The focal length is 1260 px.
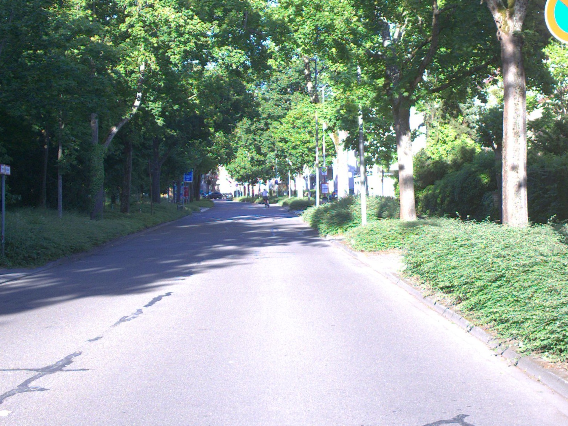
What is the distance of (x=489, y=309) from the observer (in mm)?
14321

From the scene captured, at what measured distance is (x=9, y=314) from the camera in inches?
651

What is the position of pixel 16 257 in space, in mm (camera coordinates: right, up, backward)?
(-5931, -978, -28041)

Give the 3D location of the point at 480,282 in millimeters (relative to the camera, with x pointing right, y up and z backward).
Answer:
(2286, -803, -14635)

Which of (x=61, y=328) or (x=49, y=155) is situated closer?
(x=61, y=328)

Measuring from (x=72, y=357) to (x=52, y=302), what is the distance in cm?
637

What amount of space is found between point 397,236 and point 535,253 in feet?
52.1

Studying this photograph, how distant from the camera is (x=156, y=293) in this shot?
1882 cm

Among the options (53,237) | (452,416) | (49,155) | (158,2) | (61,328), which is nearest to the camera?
(452,416)

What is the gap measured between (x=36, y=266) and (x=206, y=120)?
4894 cm

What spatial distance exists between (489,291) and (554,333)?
3.27 m

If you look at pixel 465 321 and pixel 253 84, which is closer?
pixel 465 321

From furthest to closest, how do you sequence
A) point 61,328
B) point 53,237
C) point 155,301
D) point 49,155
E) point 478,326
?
point 49,155
point 53,237
point 155,301
point 61,328
point 478,326

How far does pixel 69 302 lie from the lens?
17.9 metres

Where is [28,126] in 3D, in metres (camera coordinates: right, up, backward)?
(-12.36, 4.16, -61.01)

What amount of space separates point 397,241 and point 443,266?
1213 centimetres

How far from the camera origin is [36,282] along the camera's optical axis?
2280cm

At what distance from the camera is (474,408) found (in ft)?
29.1

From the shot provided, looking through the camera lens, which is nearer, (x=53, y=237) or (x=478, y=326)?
(x=478, y=326)

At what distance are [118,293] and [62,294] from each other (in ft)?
3.48

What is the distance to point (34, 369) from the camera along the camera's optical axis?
11088 mm

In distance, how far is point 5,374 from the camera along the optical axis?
35.9 feet

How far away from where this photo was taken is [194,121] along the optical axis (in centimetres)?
7592
